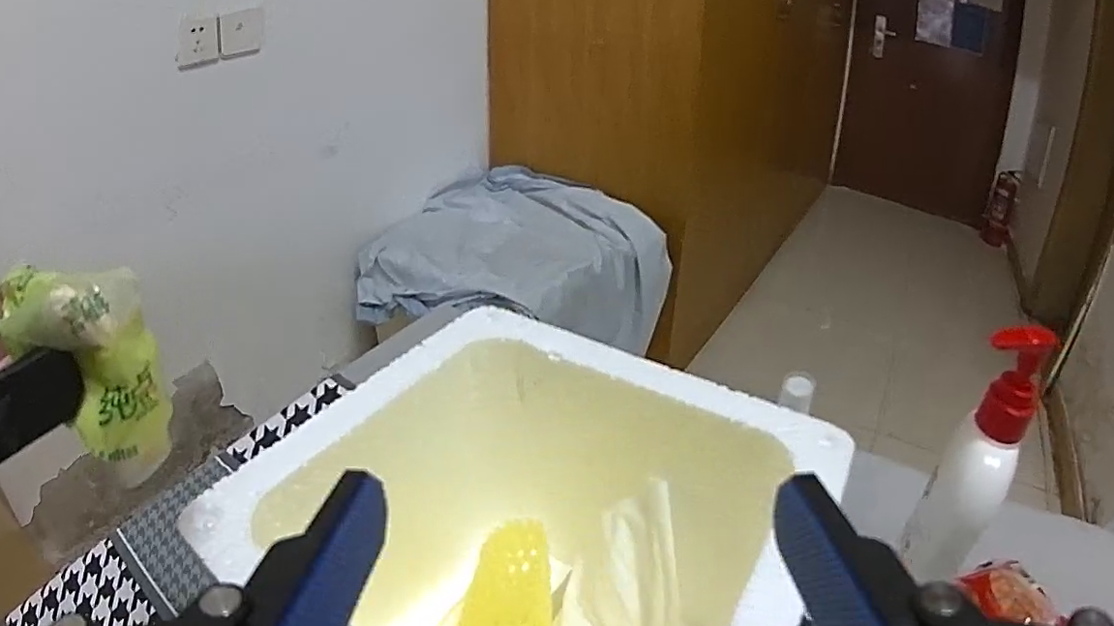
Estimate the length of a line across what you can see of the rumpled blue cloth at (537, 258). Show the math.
Actual size ≈ 72.5 cm
Endpoints: (358, 251), (670, 264)
Size in pixels = √((670 − 358)² + (264 − 251)²) = 312 px
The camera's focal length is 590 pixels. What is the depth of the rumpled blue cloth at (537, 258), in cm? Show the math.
Distance from the camera = focal length × actual size ÷ size in pixels = 590 × 72.5 ÷ 312 = 137.1 cm
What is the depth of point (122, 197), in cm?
77.2
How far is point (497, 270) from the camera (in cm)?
117.7
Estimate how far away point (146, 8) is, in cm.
68.2
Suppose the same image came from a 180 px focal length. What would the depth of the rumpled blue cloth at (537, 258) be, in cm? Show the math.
Distance from the camera = focal length × actual size ÷ size in pixels = 180 × 72.5 ÷ 312 = 41.8 cm
